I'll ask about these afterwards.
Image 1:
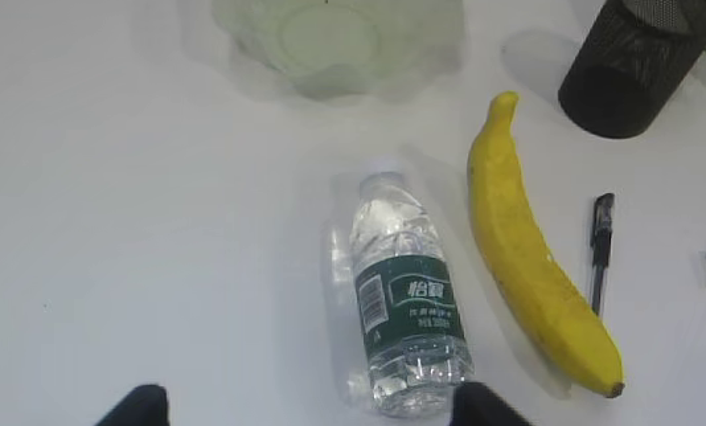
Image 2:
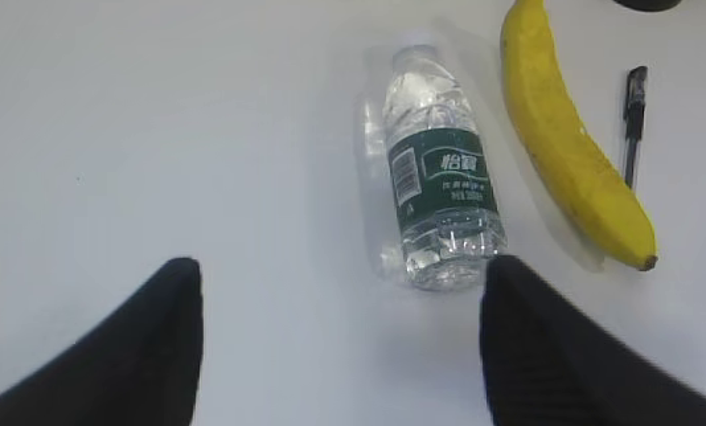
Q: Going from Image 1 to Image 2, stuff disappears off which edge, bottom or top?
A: Top.
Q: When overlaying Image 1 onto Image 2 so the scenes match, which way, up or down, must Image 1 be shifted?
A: Up.
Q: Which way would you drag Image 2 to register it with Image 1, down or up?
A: Down.
